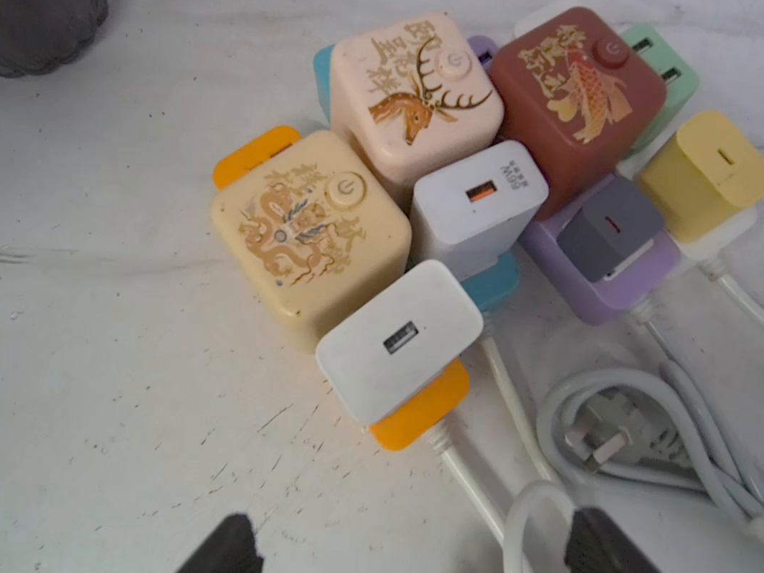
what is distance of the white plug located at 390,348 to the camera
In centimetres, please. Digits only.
16.3
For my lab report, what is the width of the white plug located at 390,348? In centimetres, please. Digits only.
3.3
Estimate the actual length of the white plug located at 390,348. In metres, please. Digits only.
0.054
